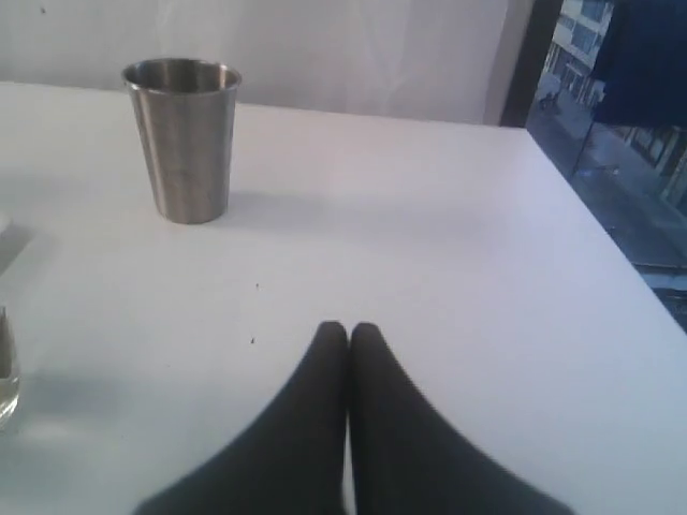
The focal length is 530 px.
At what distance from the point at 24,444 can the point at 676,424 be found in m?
0.365

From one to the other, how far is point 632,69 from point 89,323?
1766mm

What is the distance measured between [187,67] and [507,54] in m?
0.491

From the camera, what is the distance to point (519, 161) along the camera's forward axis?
2.119 ft

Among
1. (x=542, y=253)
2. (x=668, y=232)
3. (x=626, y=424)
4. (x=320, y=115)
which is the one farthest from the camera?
(x=668, y=232)

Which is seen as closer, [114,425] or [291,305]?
[114,425]

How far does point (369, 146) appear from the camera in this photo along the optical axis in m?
0.645

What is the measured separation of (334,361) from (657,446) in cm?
29.2

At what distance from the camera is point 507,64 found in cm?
76.5

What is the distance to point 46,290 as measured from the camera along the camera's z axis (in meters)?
0.370

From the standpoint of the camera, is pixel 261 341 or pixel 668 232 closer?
pixel 261 341

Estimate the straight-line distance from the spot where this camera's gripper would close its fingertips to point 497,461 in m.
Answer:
0.206

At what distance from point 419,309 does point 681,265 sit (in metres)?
1.823

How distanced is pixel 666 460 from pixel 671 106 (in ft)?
5.741

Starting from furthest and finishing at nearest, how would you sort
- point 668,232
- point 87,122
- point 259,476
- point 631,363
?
1. point 668,232
2. point 87,122
3. point 631,363
4. point 259,476

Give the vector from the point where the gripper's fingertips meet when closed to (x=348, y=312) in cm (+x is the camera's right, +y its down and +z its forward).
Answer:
(0.3, 2.3, 25.9)

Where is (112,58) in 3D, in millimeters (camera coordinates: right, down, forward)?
(-326, -249, 756)

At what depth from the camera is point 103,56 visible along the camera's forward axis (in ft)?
2.473

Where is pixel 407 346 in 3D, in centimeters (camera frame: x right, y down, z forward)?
(4.4, 7.5, 35.6)

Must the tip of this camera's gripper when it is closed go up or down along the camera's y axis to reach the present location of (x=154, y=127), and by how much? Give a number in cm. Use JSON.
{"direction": "up", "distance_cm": 11.4}

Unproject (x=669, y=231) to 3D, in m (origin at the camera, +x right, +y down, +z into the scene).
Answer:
(1.255, -0.012, 2.051)

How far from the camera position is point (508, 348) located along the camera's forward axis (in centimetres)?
36.3

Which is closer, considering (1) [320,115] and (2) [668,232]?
(1) [320,115]

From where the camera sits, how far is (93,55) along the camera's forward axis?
75.4 centimetres

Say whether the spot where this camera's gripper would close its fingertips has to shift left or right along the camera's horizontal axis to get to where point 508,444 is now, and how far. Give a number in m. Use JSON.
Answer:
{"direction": "right", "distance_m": 0.091}

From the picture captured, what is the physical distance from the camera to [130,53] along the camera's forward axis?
29.62 inches

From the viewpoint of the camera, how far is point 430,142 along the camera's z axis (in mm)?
673
